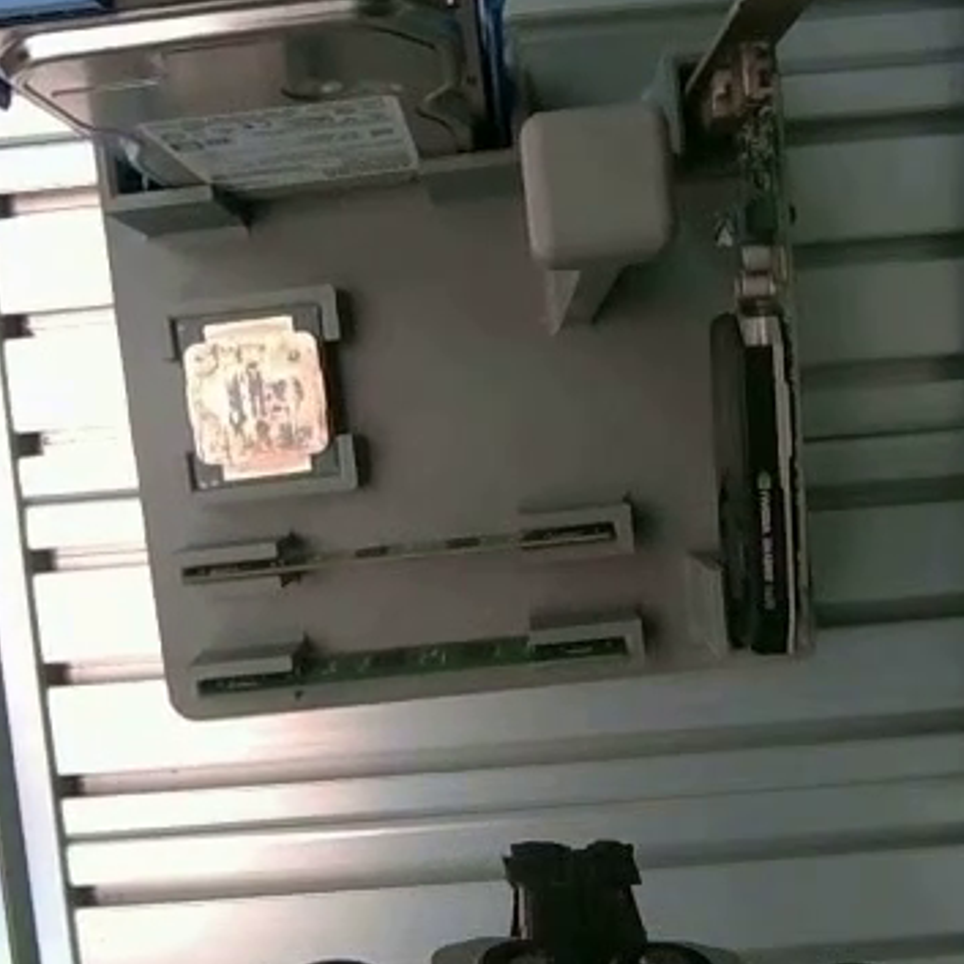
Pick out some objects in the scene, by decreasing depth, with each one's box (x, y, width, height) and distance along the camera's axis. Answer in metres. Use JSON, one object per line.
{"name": "gray foam tray", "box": [109, 186, 623, 532], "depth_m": 0.350}
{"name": "CPU processor", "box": [172, 289, 186, 205], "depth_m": 0.337}
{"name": "light gray plastic block", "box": [178, 538, 106, 57], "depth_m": 0.334}
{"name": "light gray plastic block", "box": [683, 552, 49, 106], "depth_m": 0.333}
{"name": "light gray plastic block", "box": [516, 500, 120, 63], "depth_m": 0.330}
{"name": "light gray plastic block", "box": [519, 104, 156, 226], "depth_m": 0.210}

